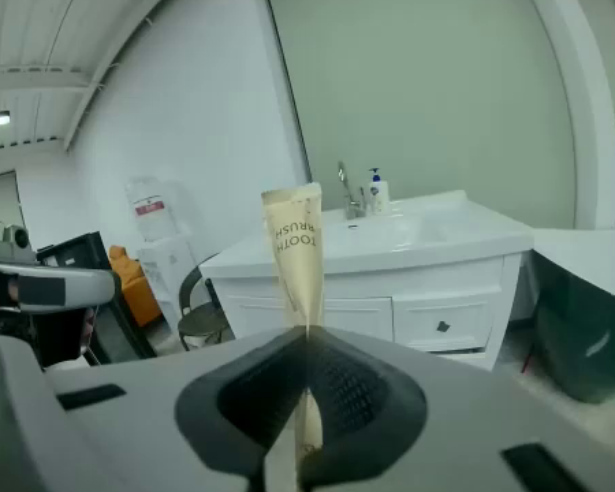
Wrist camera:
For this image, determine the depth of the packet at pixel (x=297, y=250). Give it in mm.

128 mm.

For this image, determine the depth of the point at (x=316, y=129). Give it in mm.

1006 mm.

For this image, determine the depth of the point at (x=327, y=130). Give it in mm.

991 mm.

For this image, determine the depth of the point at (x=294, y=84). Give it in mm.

944 mm.

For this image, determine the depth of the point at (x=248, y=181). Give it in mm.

1091 mm.

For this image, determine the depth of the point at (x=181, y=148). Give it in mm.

1190 mm.

